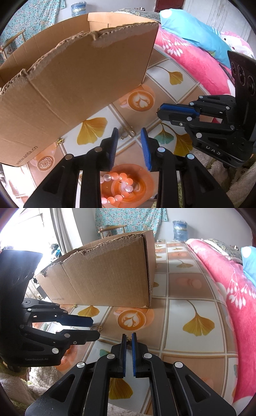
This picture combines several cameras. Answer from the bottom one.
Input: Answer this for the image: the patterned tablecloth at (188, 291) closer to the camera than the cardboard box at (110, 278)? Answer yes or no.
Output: No.
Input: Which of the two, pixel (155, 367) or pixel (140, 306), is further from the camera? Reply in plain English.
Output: Pixel (140, 306), by depth.
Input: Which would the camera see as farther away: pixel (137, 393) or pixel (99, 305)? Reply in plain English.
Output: The more distant is pixel (99, 305).
